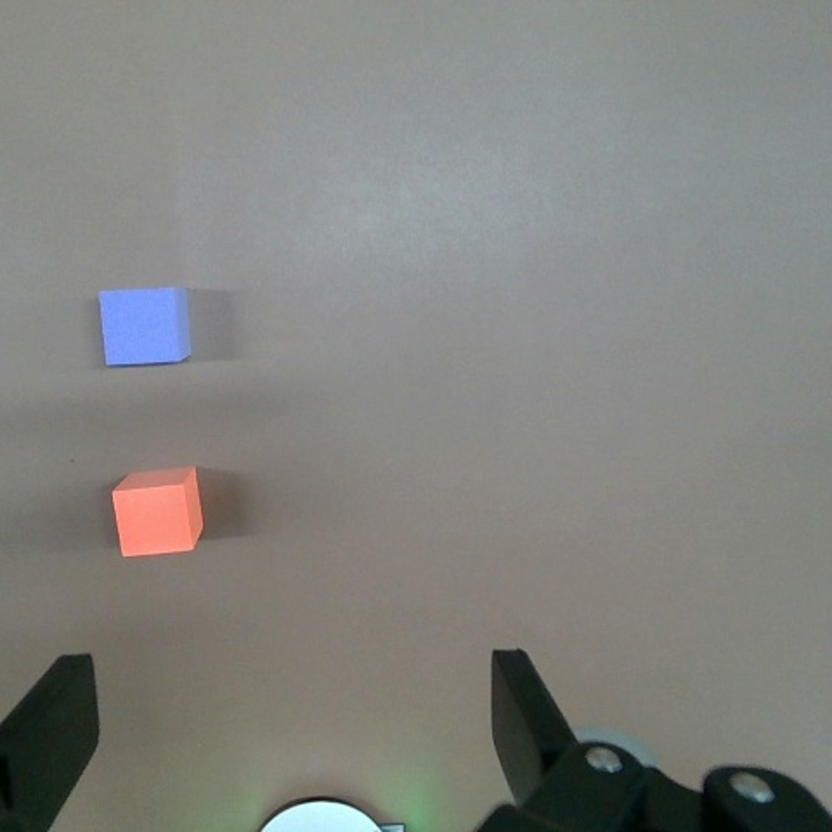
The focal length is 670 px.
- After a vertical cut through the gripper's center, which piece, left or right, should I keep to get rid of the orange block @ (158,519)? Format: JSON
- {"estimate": "right"}
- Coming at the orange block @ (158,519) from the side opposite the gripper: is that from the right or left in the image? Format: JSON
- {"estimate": "left"}
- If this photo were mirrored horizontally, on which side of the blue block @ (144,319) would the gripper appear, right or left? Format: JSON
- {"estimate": "left"}
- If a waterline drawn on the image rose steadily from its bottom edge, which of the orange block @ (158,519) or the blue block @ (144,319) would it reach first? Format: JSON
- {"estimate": "the orange block"}
